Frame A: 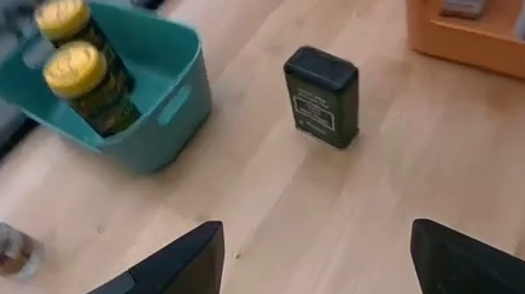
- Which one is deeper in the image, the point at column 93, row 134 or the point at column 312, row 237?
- the point at column 93, row 134
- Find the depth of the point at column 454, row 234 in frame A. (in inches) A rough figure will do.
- around 4 in
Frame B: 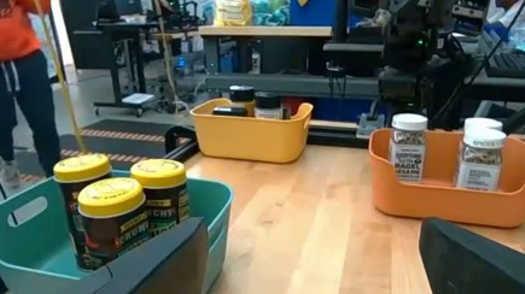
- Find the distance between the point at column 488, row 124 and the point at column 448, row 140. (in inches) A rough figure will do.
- around 3 in
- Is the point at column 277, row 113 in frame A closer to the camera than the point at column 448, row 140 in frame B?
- yes
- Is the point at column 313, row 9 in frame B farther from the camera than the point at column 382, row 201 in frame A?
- yes
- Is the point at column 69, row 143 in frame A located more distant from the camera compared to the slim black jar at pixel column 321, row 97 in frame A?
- yes
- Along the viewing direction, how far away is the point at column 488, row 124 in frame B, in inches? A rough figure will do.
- around 19 in
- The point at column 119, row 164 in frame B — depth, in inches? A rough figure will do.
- around 113 in
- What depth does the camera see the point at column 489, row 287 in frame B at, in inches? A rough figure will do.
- around 3 in
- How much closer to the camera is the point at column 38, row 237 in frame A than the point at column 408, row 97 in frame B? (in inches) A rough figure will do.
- 12 in
